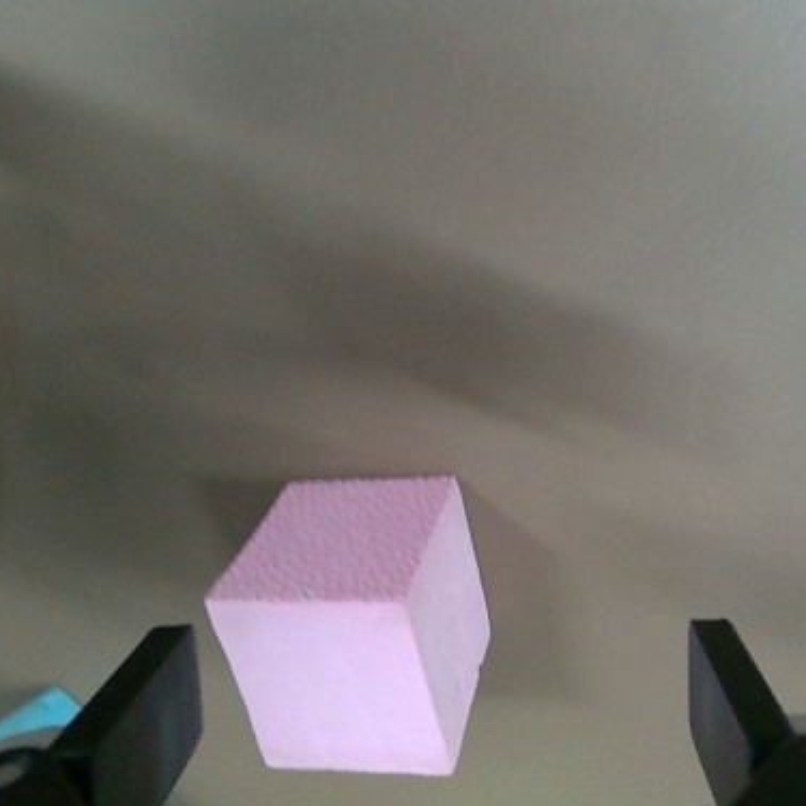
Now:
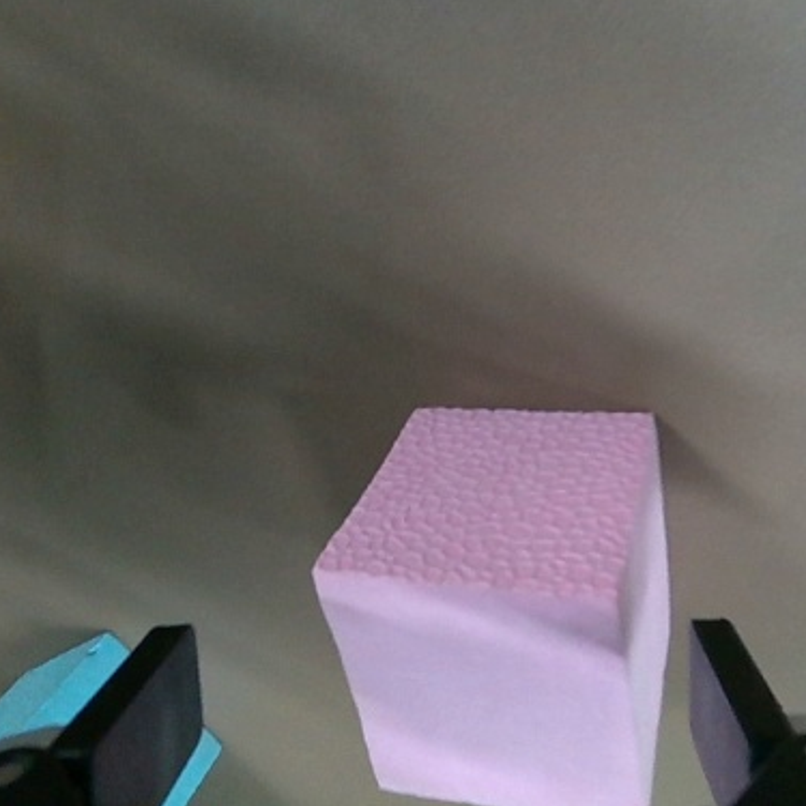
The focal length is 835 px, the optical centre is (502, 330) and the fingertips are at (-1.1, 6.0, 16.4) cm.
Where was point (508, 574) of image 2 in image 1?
[336, 592]
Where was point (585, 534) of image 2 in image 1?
[391, 561]
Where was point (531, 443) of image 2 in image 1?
[367, 502]
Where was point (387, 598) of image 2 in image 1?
[257, 617]
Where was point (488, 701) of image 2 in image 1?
[334, 687]
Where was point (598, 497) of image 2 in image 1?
[405, 536]
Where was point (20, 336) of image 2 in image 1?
out of view
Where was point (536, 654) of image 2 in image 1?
[361, 648]
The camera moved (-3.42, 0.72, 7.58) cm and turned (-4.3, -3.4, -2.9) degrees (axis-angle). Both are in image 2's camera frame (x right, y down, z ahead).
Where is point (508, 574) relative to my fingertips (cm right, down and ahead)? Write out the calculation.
Match in image 1: (336, 592)
Lens distortion: small
Without the rotation = (336, 592) rotated by (4.3, 3.4, 2.9) degrees = (379, 515)
Parallax in x = 379 - 508 = -129 px
Pixels from centre = 379 - 502 = -123 px
Depth = (focal length * move right - pixels from centre * move ahead) / parallax = (835 * (-3.42) - (-123) * 7.58) / (-129) = (-2855.7 - (-932.34)) / (-129) = -1923.36 / (-129) = 14.9 cm
Right of the camera = (x - centre x) * depth / focal length = (508 - 502) * 14.9 / 835 = 0.1 cm
Down from the camera = (y - centre y) * depth / focal length = (574 - 330) * 14.9 / 835 = 4.4 cm
From the fingertips = (right, down, depth) - fingertips = (0.1, 4.4, 14.9) - (-1.1, 6.0, 16.4) = (1.2, -1.6, -1.5) cm
Between the fingers? maybe
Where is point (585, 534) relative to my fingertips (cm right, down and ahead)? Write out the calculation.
Match in image 1: (391, 561)
Lens distortion: small
Without the rotation = (391, 561) rotated by (4.3, 3.4, 2.9) degrees = (433, 489)
Parallax in x = 433 - 585 = -152 px
Pixels from centre = 433 - 502 = -69 px
Depth = (focal length * move right - pixels from centre * move ahead) / parallax = (835 * (-3.42) - (-69) * 7.58) / (-152) = (-2855.7 - (-523.02)) / (-152) = -2332.68 / (-152) = 15.3 cm
Right of the camera = (x - centre x) * depth / focal length = (585 - 502) * 15.3 / 835 = 1.5 cm
Down from the camera = (y - centre y) * depth / focal length = (534 - 330) * 15.3 / 835 = 3.7 cm
From the fingertips = (right, down, depth) - fingertips = (1.5, 3.7, 15.3) - (-1.1, 6.0, 16.4) = (2.6, -2.3, -1.1) cm
Between the fingers? no
